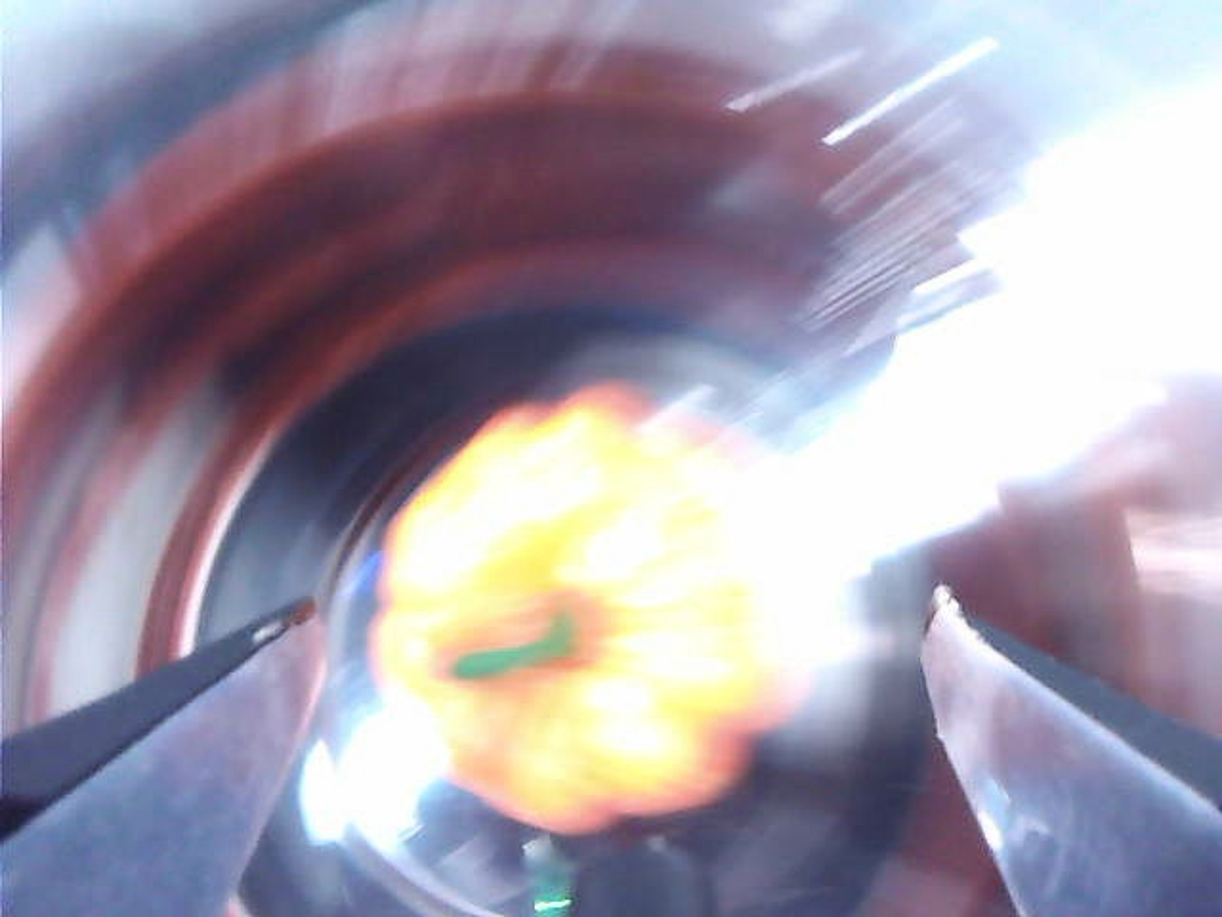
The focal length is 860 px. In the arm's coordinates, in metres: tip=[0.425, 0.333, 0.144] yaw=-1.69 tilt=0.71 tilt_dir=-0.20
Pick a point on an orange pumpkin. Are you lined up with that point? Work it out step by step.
Orange pumpkin: pixel (575, 652)
Going straight down, the gripper lands at: (618, 634)
Gap right in the picture ≈ -0.007 m
Gap up in the picture ≈ -0.003 m
Picture right, in the arm's axes = (cos(yaw), sin(yaw)) = (cos(-1.69), sin(-1.69)) = (-0.119, -0.993)
Picture up, in the arm's axes = (-sin(yaw), cos(yaw)) = (0.993, -0.119)
Move = gap right · picture right + gap up · picture up = -0.007 · (-0.119, -0.993) + (-0.003) · (0.993, -0.119) = (-0.002, 0.007) m
Goal = tip + move = (0.425, 0.333) + (-0.002, 0.007) = (0.423, 0.340) m
Distance to move = √((-0.002)² + 0.007²) = 0.007 m
Lined up (within 0.02 m)? 0.007 < 0.02, so yes
